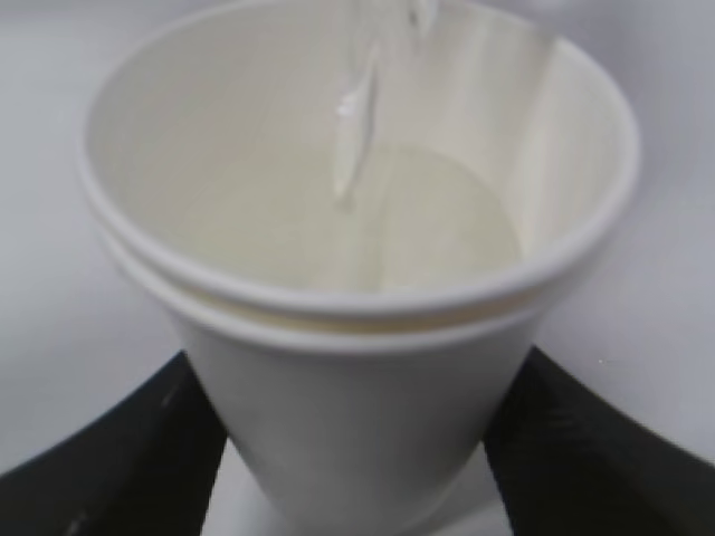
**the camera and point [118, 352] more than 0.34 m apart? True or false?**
False

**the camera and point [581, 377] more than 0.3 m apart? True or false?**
False

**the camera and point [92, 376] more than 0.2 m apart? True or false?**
False

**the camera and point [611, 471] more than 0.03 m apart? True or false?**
True

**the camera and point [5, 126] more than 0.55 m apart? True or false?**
False

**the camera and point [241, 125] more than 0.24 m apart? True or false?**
False

